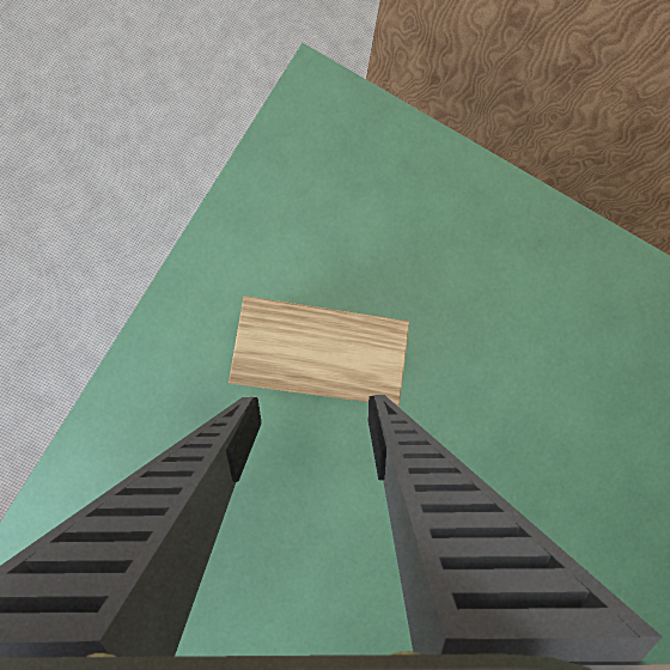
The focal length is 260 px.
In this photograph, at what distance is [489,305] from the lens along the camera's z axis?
0.821 ft

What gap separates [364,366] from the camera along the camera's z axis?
167 millimetres

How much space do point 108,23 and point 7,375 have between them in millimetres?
1411

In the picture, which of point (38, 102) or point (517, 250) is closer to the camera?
point (517, 250)

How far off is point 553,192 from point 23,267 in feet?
5.00

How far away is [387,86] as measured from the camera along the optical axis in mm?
494

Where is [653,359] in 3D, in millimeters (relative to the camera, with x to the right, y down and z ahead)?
(322, 25, 259)

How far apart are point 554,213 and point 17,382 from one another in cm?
152.9

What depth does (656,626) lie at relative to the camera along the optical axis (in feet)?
0.79

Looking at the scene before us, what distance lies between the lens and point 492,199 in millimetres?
258

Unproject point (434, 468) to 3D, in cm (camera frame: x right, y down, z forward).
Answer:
(2.6, 3.5, 6.7)

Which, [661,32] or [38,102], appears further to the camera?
[38,102]

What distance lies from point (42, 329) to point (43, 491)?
109.7cm

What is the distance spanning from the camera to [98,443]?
0.715 ft

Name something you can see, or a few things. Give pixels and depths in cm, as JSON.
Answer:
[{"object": "block", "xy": [318, 351], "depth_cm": 16.5}]

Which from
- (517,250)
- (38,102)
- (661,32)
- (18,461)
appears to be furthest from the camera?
(38,102)

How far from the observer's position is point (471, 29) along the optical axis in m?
0.37

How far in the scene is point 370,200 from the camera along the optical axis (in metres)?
0.25
